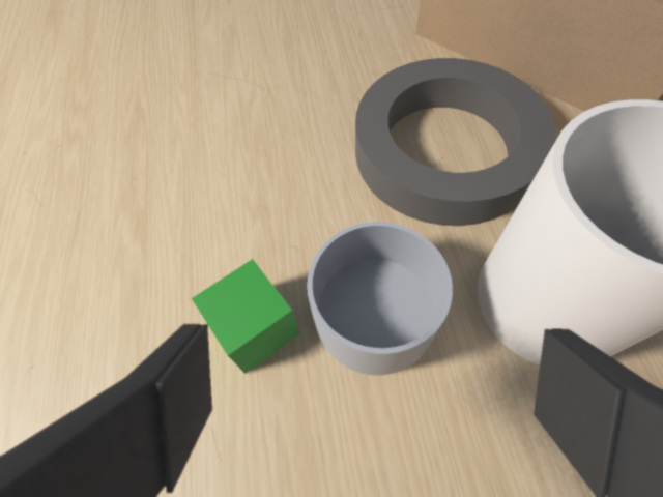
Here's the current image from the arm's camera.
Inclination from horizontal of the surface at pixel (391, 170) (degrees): 0°
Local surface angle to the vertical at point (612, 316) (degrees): 0°
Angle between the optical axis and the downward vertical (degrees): 29°
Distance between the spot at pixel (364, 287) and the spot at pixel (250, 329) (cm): 6.4cm
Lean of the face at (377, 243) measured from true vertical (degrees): 1°
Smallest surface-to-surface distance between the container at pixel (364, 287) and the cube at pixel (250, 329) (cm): 0.8cm
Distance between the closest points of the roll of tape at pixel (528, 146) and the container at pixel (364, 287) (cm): 3.3cm
